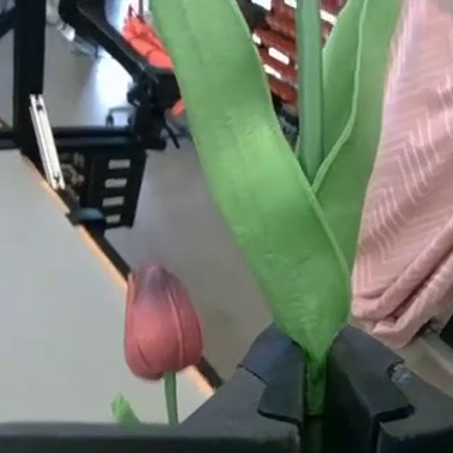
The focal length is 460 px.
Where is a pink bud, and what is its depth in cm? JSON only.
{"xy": [162, 339], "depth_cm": 17.2}
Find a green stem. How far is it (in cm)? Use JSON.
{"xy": [170, 374], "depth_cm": 17.7}
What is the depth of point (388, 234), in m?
2.080
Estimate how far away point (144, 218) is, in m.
2.256
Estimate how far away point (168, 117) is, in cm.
93.2
